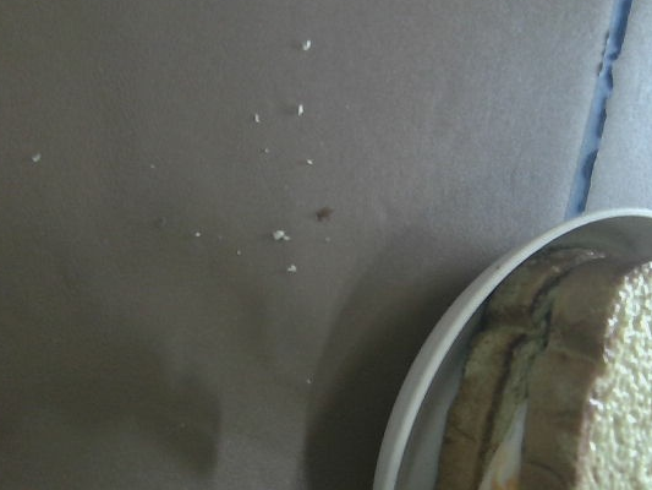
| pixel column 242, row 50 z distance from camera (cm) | 16.2 |
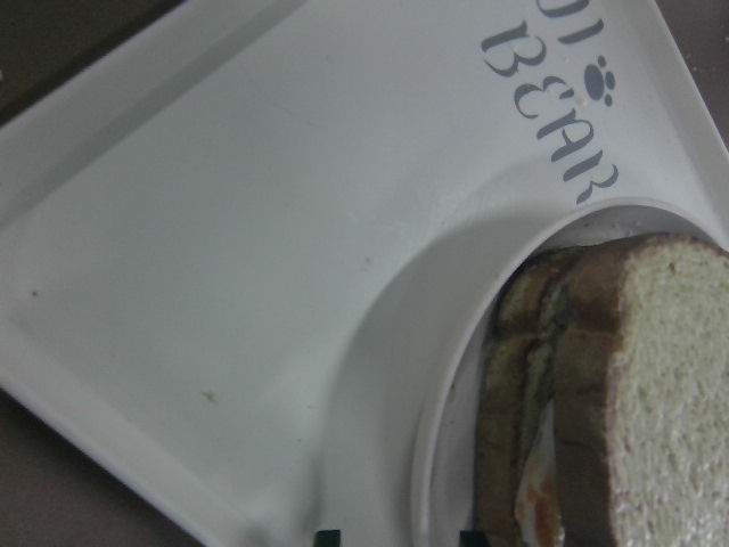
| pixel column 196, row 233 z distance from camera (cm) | 15.0 |
